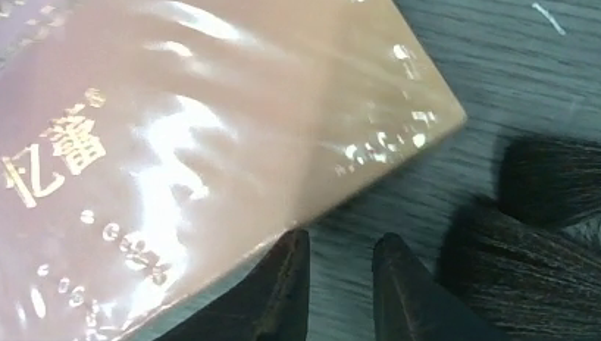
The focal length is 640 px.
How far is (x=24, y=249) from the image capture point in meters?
0.166

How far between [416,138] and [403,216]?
2.0 centimetres

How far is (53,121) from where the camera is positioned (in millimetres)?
161

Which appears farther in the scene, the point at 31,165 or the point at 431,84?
the point at 31,165

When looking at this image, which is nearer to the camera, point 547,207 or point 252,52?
point 547,207

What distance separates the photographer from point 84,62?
158 millimetres

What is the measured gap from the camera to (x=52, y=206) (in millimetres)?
163

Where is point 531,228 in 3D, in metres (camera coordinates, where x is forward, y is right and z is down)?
(0.132, 0.049, 0.012)

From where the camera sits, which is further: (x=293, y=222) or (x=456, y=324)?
(x=293, y=222)

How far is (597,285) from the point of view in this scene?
129mm

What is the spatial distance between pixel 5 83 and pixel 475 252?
0.399ft

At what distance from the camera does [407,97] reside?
0.142m

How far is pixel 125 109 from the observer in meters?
0.157

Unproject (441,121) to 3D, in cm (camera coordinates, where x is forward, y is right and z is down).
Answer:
(14.1, 3.2, -1.1)

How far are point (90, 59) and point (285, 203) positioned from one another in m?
0.059

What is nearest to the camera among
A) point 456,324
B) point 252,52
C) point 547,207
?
point 456,324

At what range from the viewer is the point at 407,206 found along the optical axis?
0.493 feet

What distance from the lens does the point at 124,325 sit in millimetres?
161

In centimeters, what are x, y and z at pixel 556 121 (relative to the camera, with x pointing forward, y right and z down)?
(14.1, 5.9, -1.1)

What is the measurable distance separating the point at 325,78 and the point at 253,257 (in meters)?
0.046

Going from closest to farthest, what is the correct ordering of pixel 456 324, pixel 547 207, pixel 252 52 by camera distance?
pixel 456 324
pixel 547 207
pixel 252 52

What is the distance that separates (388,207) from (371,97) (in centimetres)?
2.7
